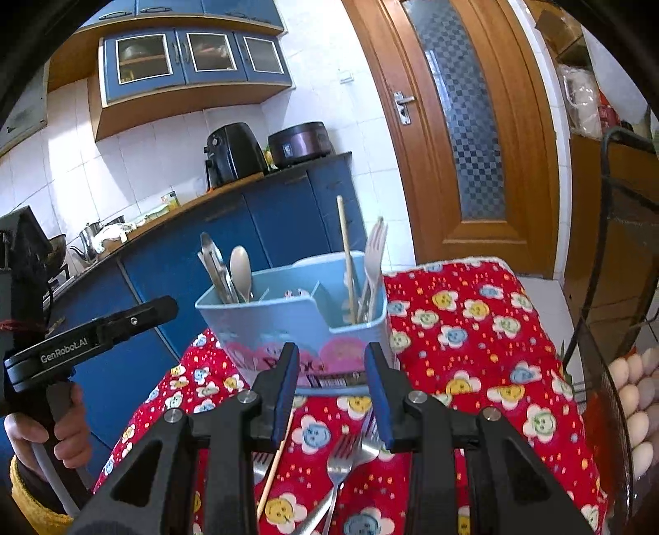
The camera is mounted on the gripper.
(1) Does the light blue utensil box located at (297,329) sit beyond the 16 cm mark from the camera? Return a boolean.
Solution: True
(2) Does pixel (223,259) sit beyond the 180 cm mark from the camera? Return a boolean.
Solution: False
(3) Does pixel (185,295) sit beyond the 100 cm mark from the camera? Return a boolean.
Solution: False
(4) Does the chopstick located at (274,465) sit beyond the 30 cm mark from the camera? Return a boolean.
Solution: False
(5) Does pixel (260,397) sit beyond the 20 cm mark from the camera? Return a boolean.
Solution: False
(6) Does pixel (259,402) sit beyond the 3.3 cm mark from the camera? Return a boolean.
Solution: True
